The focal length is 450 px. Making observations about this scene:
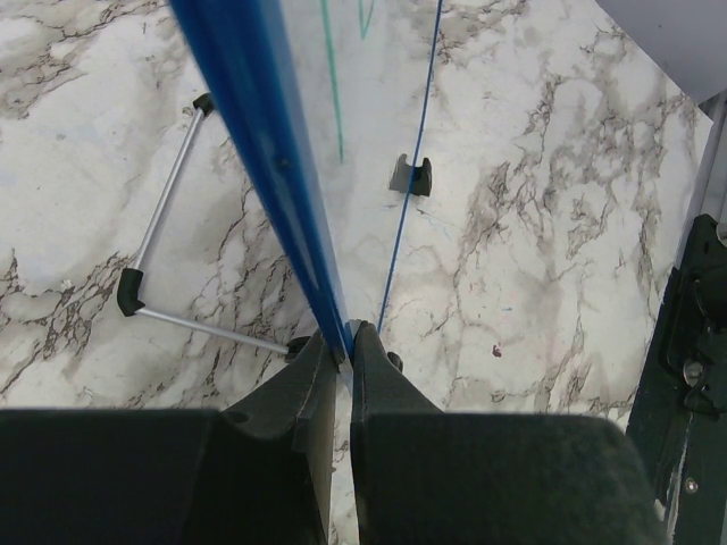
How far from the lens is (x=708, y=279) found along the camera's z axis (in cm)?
42.9

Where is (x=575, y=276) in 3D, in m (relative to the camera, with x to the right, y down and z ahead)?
(0.182, -0.002, 0.388)

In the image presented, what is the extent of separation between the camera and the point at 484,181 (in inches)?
14.76

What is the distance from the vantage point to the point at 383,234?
0.323m

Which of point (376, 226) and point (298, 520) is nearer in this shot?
point (298, 520)

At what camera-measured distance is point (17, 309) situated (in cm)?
22.7

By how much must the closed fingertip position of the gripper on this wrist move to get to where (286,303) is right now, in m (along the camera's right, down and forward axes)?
(-0.044, -0.003, 0.134)

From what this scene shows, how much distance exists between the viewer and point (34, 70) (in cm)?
25.9

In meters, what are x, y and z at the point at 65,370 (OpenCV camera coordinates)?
(-0.157, 0.048, 0.228)

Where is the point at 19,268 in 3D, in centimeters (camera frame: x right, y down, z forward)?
(-18.3, -0.5, 23.2)

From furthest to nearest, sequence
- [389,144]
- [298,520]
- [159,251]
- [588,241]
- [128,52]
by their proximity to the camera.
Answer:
[588,241] > [389,144] > [128,52] > [159,251] > [298,520]

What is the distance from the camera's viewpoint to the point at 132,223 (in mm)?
259

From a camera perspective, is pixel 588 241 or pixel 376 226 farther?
pixel 588 241

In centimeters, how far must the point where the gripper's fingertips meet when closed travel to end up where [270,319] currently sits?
13.8

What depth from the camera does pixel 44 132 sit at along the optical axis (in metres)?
0.253

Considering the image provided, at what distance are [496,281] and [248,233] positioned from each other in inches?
7.63

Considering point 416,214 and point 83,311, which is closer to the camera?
point 83,311

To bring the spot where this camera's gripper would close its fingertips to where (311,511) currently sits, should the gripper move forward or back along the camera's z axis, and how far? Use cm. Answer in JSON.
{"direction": "back", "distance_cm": 7.7}

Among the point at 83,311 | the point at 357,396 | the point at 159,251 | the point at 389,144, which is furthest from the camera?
the point at 389,144

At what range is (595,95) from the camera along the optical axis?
468 mm

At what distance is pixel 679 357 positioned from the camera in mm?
407

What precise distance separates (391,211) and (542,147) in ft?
0.601

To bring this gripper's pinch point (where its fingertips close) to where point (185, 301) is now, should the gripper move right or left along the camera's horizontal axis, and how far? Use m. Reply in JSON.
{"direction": "left", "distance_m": 0.100}

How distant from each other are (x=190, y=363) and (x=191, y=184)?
11.1 cm

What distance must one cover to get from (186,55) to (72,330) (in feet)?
0.635

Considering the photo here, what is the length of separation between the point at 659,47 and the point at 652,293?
34.0 centimetres

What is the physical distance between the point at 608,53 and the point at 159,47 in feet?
1.541
